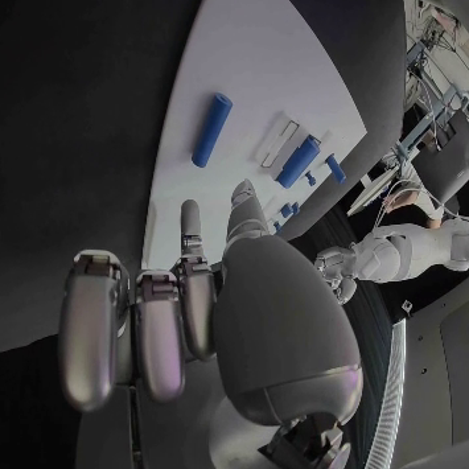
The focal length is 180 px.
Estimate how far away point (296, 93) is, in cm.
14.0
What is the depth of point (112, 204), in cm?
14.2
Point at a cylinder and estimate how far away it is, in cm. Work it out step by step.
Position in the image: (213, 130)
Edges: (198, 165), (224, 96)
Size in pixels = sqrt((224 - 198)**2 + (165 - 96)**2) = 74 px
True size ~ 4.9 cm
Depth = focal length * true size / size in pixels = 180 * 4.9 / 74 = 11.9 cm
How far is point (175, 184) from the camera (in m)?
0.165
